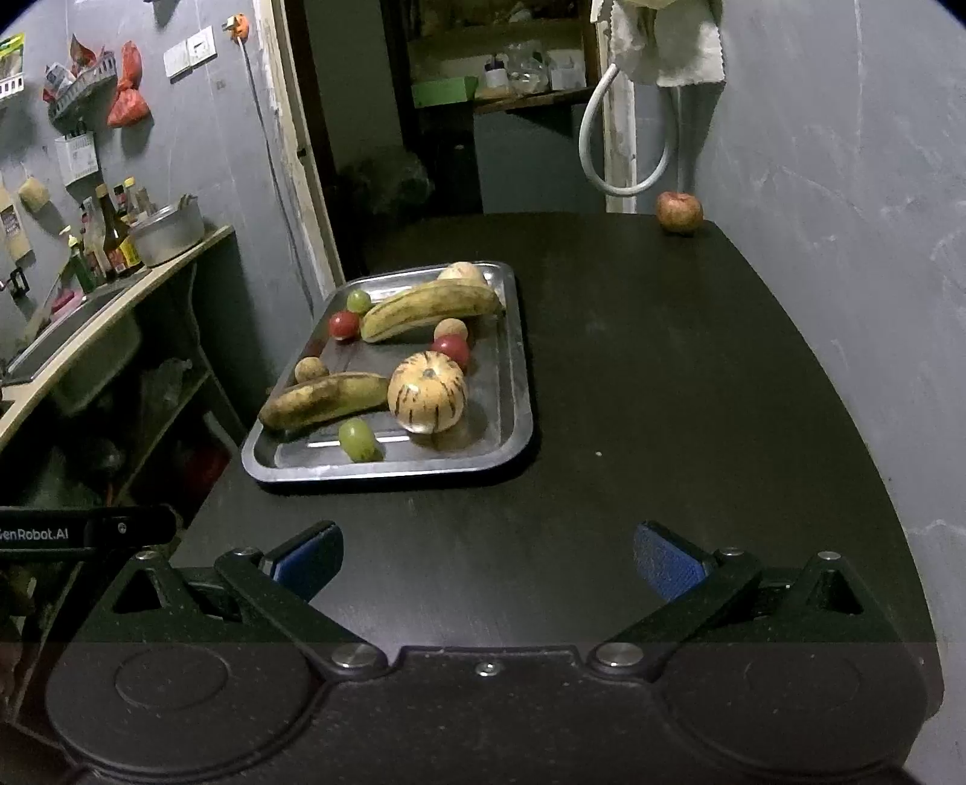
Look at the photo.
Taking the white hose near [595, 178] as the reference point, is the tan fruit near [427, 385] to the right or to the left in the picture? Left.
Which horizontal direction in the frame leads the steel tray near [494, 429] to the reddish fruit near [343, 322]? Left.
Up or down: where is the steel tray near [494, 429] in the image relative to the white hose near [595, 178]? Down.
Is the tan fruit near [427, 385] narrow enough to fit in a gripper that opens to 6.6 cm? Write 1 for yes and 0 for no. 1
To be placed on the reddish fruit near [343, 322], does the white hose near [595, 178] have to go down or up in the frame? Down.
